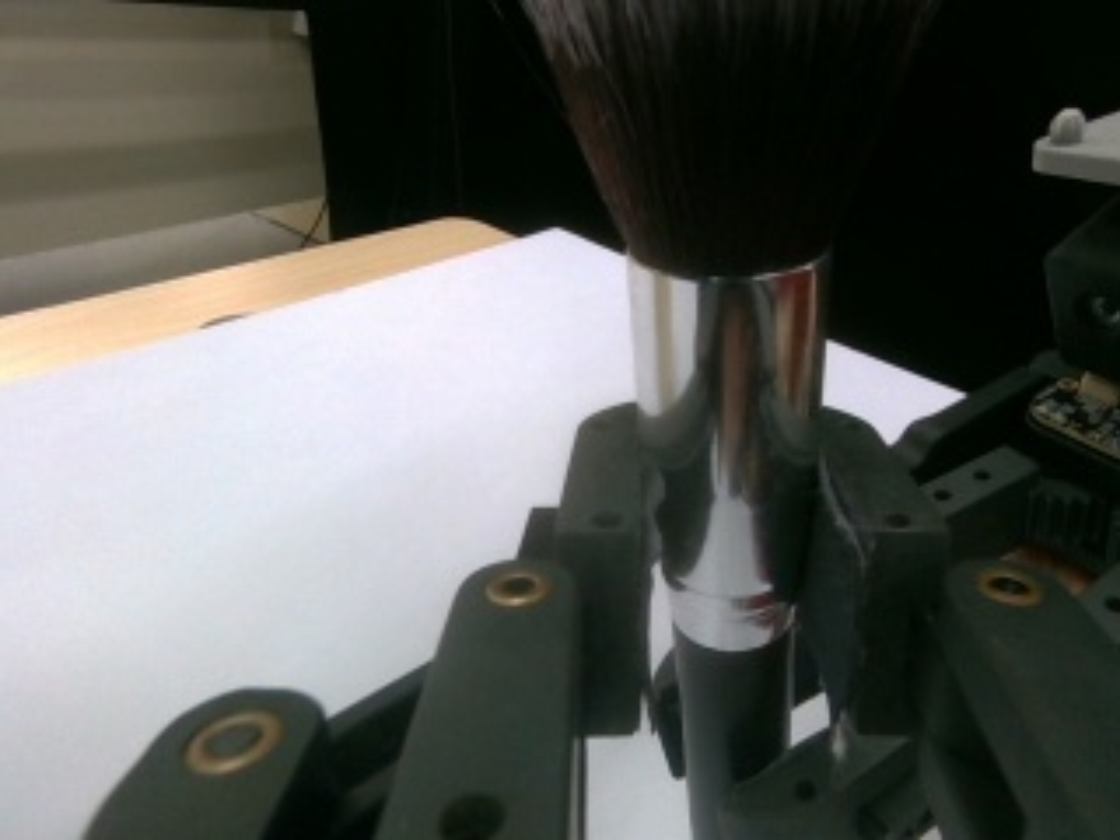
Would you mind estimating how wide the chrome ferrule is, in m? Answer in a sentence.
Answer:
Side to side, the width of the chrome ferrule is about 0.02 m.
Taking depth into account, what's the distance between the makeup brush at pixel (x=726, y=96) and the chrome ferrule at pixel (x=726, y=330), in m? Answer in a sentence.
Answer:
A straight line from the makeup brush at pixel (x=726, y=96) to the chrome ferrule at pixel (x=726, y=330) would be 0.02 m long.
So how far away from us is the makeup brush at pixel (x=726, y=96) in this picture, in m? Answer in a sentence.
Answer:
The camera is separated from the makeup brush at pixel (x=726, y=96) by 0.06 m.
